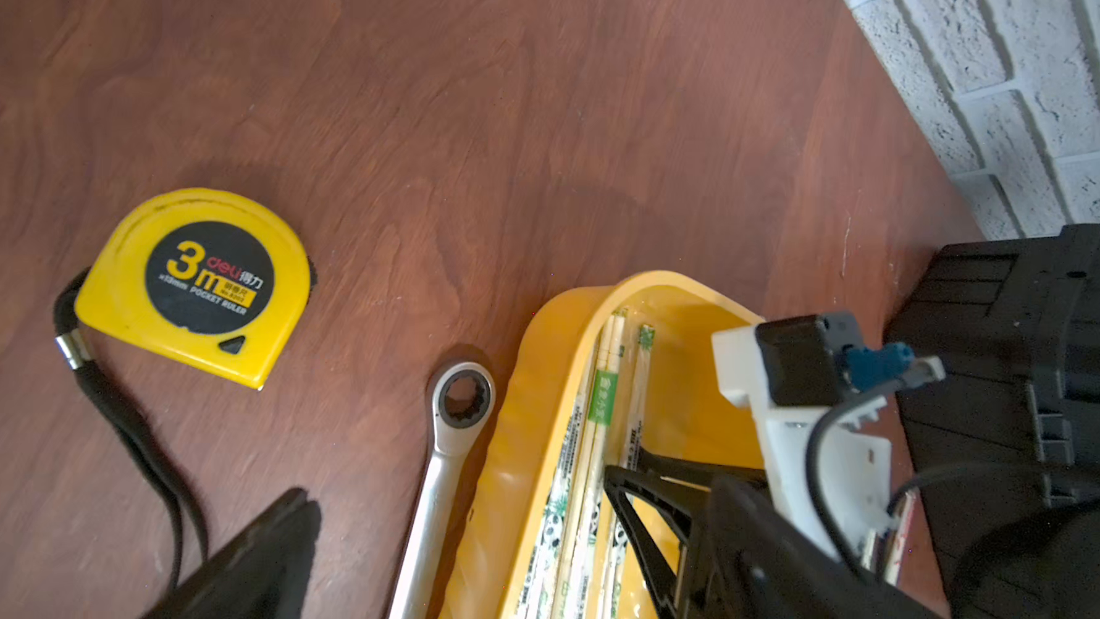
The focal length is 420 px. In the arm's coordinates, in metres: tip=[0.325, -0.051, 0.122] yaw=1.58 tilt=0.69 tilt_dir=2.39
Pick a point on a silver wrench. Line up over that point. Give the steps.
Silver wrench: at (455, 426)
Going straight down, the gripper lands at: (404, 376)
Error right in the picture ≈ 0.022 m
Error up in the picture ≈ -0.023 m
Picture right, in the arm's axes = (cos(yaw), sin(yaw)) = (cos(1.58), sin(1.58)) = (-0.009, 1.000)
Picture up, in the arm's axes = (-sin(yaw), cos(yaw)) = (-1.000, -0.009)
Move = error right × picture right + error up × picture up = 0.022 × (-0.009, 1.000) + (-0.023) × (-1.000, -0.009) = (0.023, 0.022) m
Goal = tip + move = (0.325, -0.051) + (0.023, 0.022) = (0.348, -0.029) m
Length of the move = √(0.023² + 0.022²) = 0.032 m
Already lined up (within 0.02 m)? 0.032 ≥ 0.02, so no
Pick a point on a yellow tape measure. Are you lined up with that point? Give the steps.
Yellow tape measure: at (200, 279)
Going straight down, the gripper lands at: (404, 376)
Error right in the picture ≈ -0.072 m
Error up in the picture ≈ 0.044 m
Picture right, in the arm's axes = (cos(yaw), sin(yaw)) = (cos(1.58), sin(1.58)) = (-0.009, 1.000)
Picture up, in the arm's axes = (-sin(yaw), cos(yaw)) = (-1.000, -0.009)
Move = error right × picture right + error up × picture up = -0.072 × (-0.009, 1.000) + 0.044 × (-1.000, -0.009) = (-0.043, -0.072) m
Goal = tip + move = (0.325, -0.051) + (-0.043, -0.072) = (0.282, -0.123) m
Length of the move = √((-0.043)² + (-0.072)²) = 0.084 m
Lined up (within 0.02 m)? 0.084 ≥ 0.02, so no
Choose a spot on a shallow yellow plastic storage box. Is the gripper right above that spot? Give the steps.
Shallow yellow plastic storage box: at (694, 426)
Going straight down, the gripper lands at: (404, 376)
Error right in the picture ≈ 0.174 m
Error up in the picture ≈ -0.049 m
Picture right, in the arm's axes = (cos(yaw), sin(yaw)) = (cos(1.58), sin(1.58)) = (-0.009, 1.000)
Picture up, in the arm's axes = (-sin(yaw), cos(yaw)) = (-1.000, -0.009)
Move = error right × picture right + error up × picture up = 0.174 × (-0.009, 1.000) + (-0.049) × (-1.000, -0.009) = (0.047, 0.174) m
Goal = tip + move = (0.325, -0.051) + (0.047, 0.174) = (0.372, 0.123) m
Length of the move = √(0.047² + 0.174²) = 0.180 m
Lined up (within 0.02 m)? 0.180 ≥ 0.02, so no
